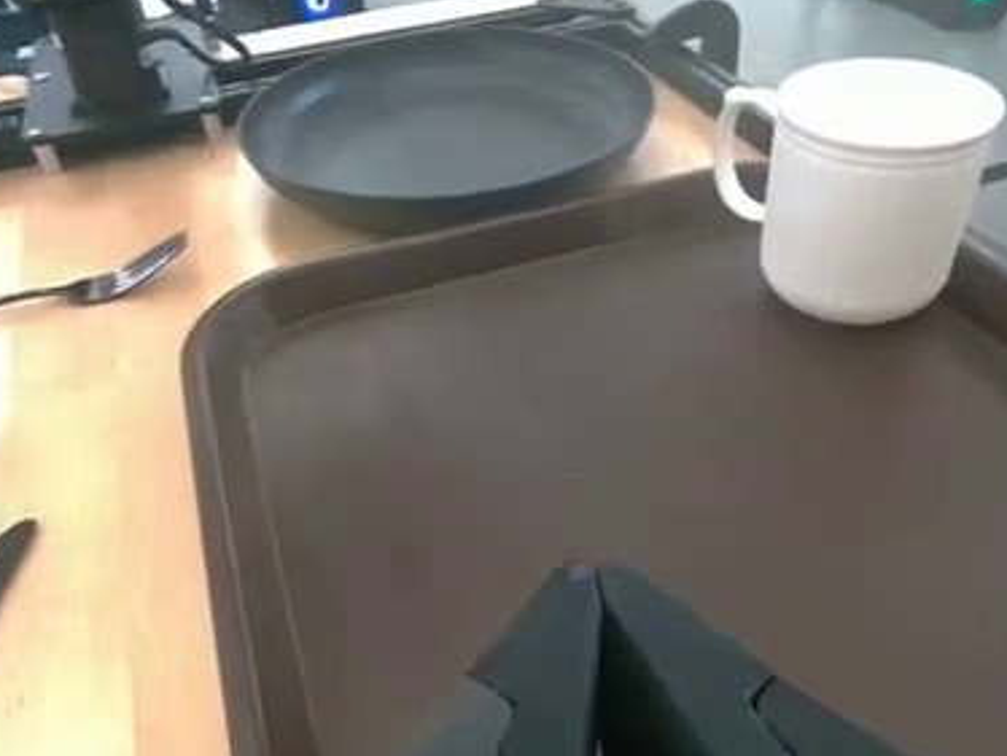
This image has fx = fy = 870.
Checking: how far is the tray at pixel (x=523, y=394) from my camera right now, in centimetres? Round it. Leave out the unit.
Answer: 37
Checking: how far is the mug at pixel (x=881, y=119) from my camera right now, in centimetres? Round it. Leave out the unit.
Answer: 34
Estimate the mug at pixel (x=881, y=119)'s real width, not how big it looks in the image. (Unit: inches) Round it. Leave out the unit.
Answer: 5
